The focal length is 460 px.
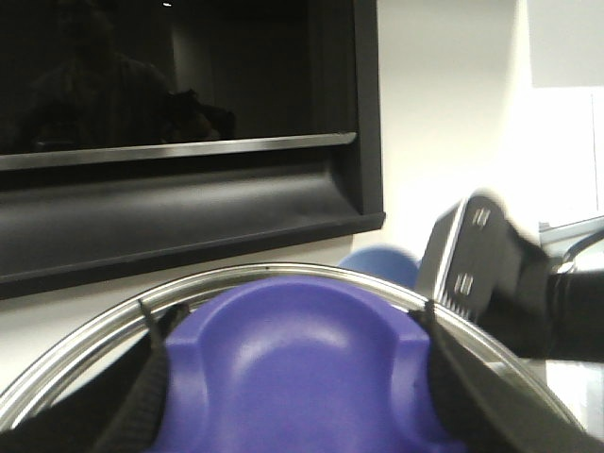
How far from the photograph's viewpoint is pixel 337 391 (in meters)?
0.098

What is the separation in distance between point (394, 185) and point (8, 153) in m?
0.480

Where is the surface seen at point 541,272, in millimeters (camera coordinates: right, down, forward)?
(126, 34, 247)

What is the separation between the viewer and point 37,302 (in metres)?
0.496

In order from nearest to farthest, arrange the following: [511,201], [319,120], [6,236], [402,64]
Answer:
[6,236] < [319,120] < [402,64] < [511,201]

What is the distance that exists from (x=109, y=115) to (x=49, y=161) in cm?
7.6

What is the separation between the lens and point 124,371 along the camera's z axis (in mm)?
85

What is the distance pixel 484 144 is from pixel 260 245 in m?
0.441

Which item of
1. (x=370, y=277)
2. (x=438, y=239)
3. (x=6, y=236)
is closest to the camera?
(x=370, y=277)

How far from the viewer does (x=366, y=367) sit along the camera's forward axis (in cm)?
10.0

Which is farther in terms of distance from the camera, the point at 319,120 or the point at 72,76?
the point at 319,120

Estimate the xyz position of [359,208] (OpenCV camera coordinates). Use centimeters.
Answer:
(7.2, 0.1, 59.1)

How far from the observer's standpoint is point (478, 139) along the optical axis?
0.758 meters

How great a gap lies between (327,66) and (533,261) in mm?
403

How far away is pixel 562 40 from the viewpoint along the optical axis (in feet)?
3.215

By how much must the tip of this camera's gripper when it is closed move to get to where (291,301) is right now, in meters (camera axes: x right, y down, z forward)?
(-0.002, -0.011, -0.007)

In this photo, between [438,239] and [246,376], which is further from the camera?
[438,239]

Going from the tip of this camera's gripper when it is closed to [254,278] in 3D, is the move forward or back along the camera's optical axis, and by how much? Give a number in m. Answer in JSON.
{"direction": "forward", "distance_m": 0.064}

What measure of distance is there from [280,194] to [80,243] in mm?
224

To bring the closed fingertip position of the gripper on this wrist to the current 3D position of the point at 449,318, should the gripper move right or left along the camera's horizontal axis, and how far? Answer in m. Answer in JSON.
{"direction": "right", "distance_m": 0.034}

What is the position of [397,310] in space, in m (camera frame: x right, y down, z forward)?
(0.022, 0.024, 0.109)

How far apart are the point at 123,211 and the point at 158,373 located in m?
0.428

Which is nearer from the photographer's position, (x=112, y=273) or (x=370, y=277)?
(x=370, y=277)

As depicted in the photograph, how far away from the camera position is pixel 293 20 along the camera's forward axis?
1.879ft

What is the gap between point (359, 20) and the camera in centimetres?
55.2

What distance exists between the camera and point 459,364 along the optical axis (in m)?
0.089

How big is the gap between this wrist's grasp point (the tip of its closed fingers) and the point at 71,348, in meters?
0.086
